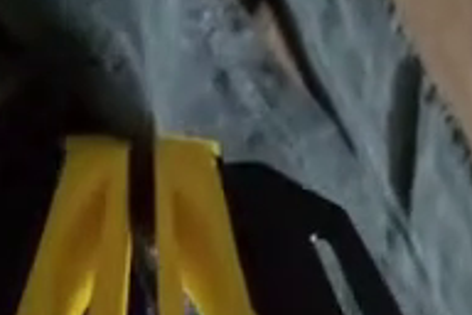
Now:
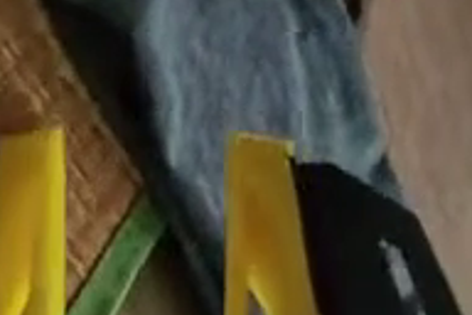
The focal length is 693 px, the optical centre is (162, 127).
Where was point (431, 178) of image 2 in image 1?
[427, 13]
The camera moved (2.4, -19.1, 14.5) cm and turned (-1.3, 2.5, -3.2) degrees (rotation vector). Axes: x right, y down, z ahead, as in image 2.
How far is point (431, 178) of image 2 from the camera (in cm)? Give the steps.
Same point in image 1: (427, 13)
Lens distortion: too large to triangulate
Depth ~ 66.9 cm
